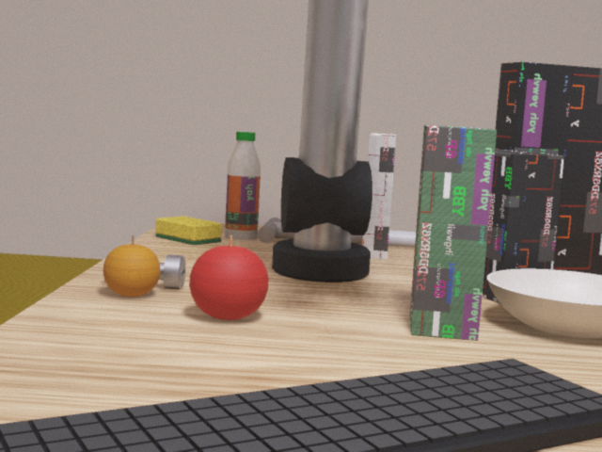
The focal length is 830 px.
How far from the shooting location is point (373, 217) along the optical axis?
118.4 centimetres

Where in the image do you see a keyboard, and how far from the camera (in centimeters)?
(343, 417), 52.0 centimeters

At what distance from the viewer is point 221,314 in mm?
787

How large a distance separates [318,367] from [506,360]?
151 mm

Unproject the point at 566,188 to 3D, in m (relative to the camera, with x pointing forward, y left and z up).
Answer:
(1.084, -0.347, 0.048)

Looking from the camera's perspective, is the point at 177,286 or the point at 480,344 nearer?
the point at 480,344

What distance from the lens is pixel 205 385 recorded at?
616 millimetres

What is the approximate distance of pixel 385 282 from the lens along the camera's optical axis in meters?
1.028

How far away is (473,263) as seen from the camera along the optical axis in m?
0.773

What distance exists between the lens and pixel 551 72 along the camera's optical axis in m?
1.053

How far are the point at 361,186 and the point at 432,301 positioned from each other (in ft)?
0.874

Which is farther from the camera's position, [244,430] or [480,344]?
[480,344]

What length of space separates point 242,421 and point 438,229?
334 mm

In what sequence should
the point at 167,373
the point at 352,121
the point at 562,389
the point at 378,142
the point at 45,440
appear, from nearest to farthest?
the point at 45,440, the point at 562,389, the point at 167,373, the point at 352,121, the point at 378,142

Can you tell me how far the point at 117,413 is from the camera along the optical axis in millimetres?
505

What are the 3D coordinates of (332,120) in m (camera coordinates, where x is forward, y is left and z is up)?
(1.001, -0.038, 0.127)

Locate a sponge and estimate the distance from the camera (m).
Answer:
[188, 230], 1.226 m

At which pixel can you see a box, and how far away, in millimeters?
(451,231), 771 millimeters

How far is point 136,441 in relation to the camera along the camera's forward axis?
18.35 inches

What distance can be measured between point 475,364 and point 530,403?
0.280 ft
